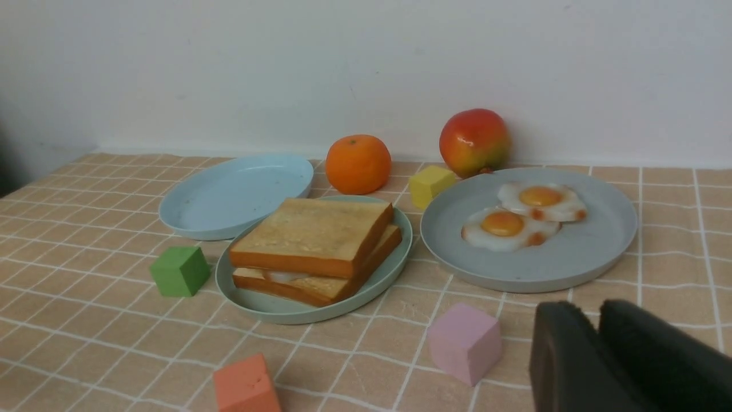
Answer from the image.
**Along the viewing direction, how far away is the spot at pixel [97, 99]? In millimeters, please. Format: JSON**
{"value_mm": 863}

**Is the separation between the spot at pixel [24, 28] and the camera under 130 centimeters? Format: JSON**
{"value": true}

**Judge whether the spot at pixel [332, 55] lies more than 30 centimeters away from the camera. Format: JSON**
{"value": true}

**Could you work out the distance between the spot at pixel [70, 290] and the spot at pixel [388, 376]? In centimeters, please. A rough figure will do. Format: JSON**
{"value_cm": 37}

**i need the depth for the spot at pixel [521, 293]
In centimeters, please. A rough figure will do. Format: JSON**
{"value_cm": 41}

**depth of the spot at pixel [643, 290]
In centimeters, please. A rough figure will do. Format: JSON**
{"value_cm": 39}

